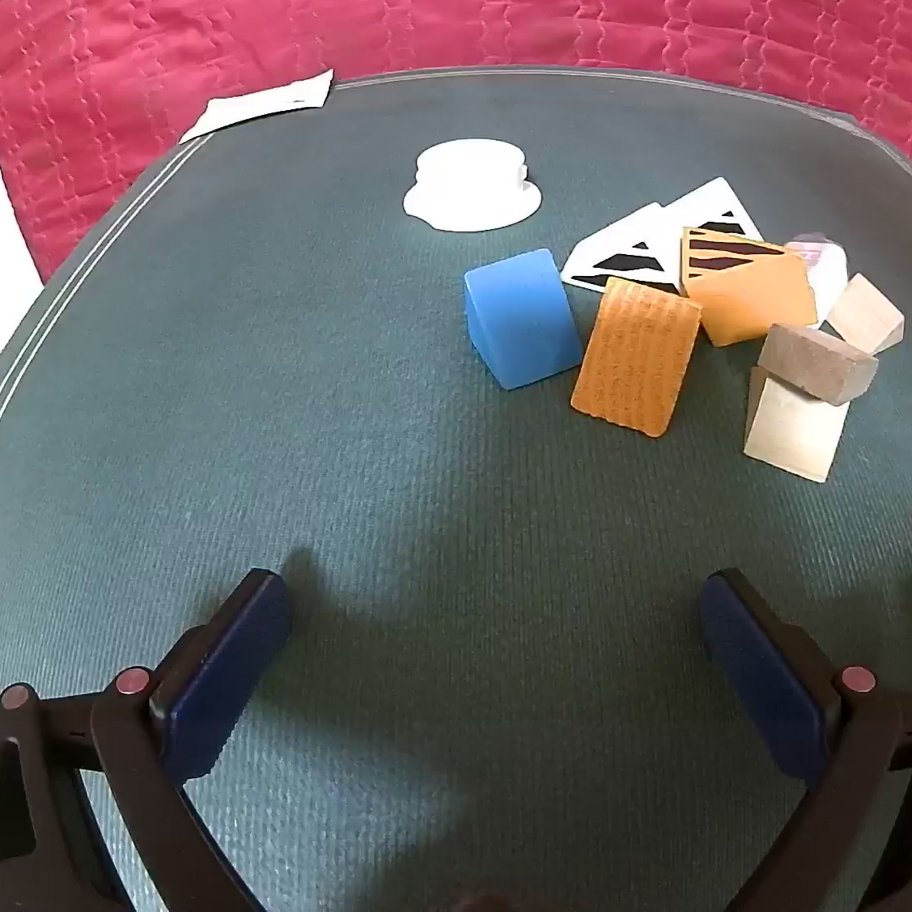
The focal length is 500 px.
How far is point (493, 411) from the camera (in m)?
0.146
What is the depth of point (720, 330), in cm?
15.1
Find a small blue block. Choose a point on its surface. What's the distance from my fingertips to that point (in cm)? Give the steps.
Where the fingertips would meet: at (496, 557), depth ≈ 13.1 cm
Small blue block: at (523, 329), depth ≈ 14.5 cm
Ahead = object depth − fingertip depth = 14.5 − 13.1 = 1.4 cm
Right of the fingertips ≈ 0.8 cm
Down from the fingertips ≈ -6.4 cm
Distance = √(ahead² + right² + down²) = √(1.4² + 0.8² + (-6.4)²) = 6.6 cm
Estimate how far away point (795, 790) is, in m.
0.078
